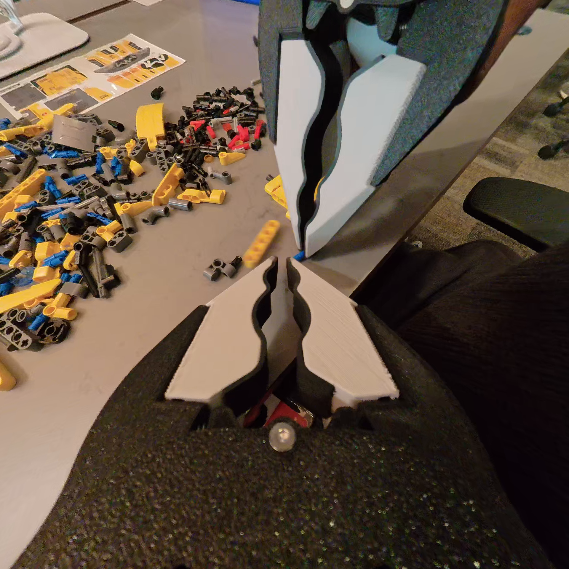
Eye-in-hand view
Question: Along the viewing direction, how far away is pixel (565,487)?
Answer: Its depth is about 8.7 cm.

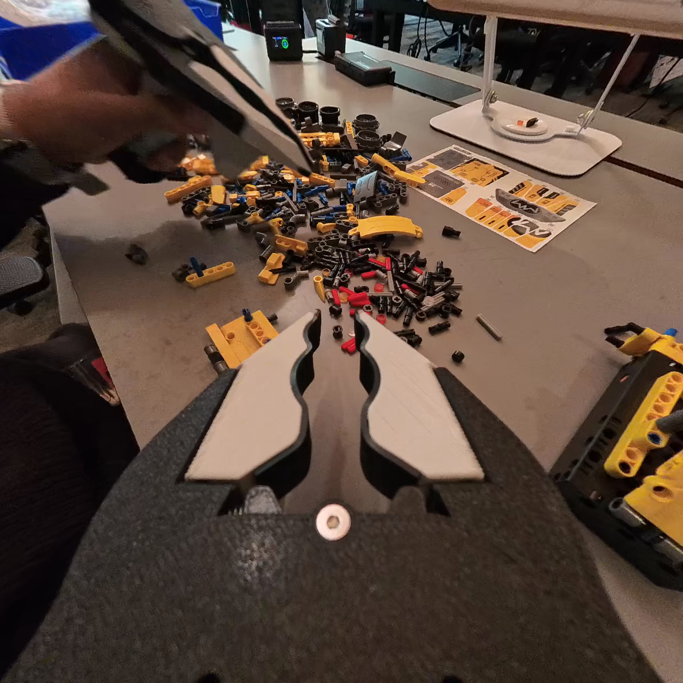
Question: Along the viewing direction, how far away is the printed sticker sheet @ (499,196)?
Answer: Its depth is about 32.1 cm.

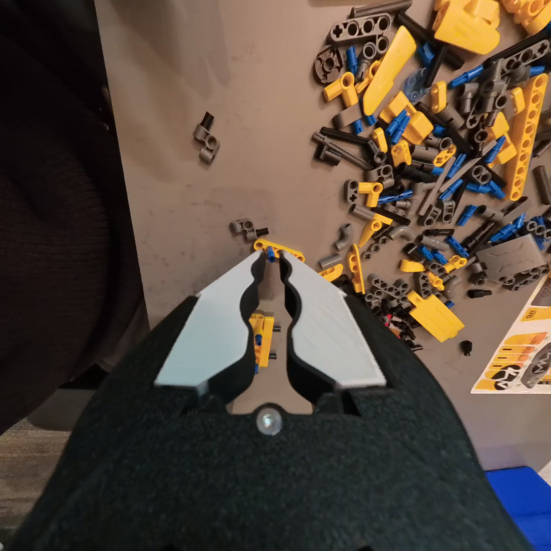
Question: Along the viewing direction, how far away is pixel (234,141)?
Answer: Its depth is about 14.4 cm.

